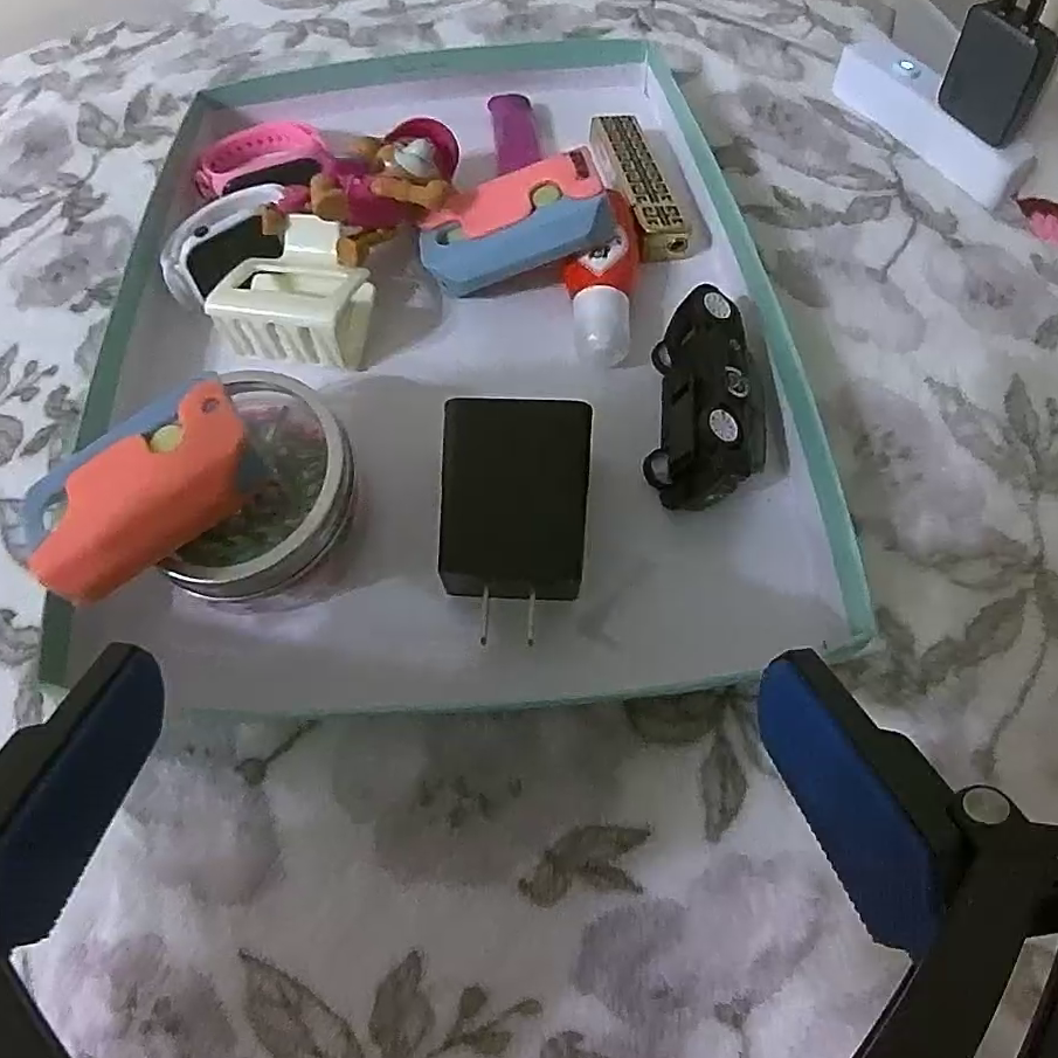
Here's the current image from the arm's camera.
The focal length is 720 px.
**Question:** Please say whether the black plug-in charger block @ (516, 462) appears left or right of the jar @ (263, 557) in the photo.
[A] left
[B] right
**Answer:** B

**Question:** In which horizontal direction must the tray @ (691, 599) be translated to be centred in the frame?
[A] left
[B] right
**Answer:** A

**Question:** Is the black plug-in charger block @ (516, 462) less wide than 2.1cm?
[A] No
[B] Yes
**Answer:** A

